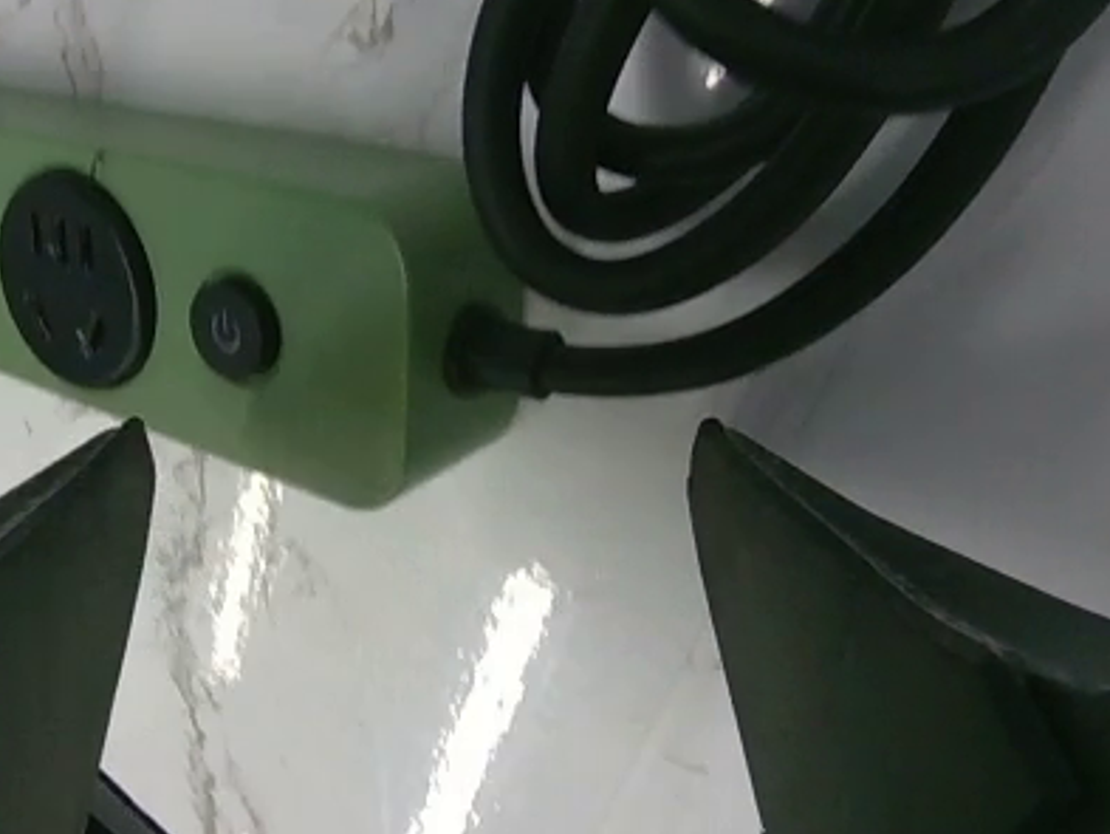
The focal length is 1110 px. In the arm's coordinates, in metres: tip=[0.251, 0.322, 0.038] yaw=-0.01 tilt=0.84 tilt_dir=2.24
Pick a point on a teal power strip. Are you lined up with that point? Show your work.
Teal power strip: pixel (252, 289)
Spot straight below the gripper: (418, 453)
Error right in the image ~ -0.025 m
Error up in the image ~ 0.021 m
Image right, in the arm's axes = (cos(yaw), sin(yaw)) = (cos(-0.01), sin(-0.01)) = (1.000, -0.010)
Image up, in the arm's axes = (-sin(yaw), cos(yaw)) = (0.010, 1.000)
Move = error right * image right + error up * image up = -0.025 * (1.000, -0.010) + 0.021 * (0.010, 1.000) = (-0.025, 0.021) m
Target = tip + move = (0.251, 0.322) + (-0.025, 0.021) = (0.226, 0.343) m
Distance to move = sqrt((-0.025)**2 + 0.021**2) = 0.033 m
Lined up (within 0.02 m)? 0.033 >= 0.02, so no
